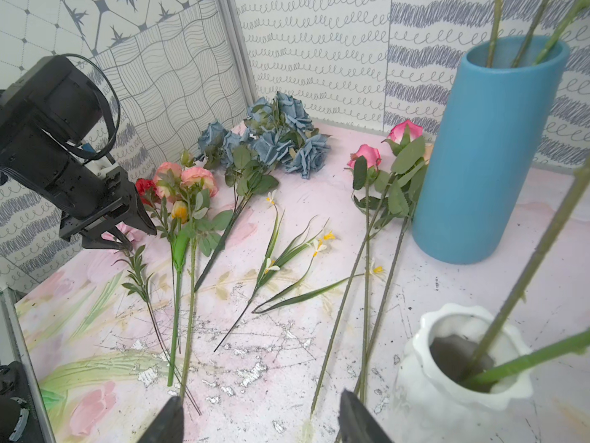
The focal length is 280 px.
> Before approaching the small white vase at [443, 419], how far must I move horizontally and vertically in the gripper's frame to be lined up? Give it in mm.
right by 99 mm; down by 57 mm
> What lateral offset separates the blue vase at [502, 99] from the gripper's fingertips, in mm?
right by 197 mm
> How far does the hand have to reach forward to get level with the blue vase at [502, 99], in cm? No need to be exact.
20 cm
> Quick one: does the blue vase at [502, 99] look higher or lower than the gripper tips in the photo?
higher
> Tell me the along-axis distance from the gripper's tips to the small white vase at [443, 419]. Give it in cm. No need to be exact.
4 cm
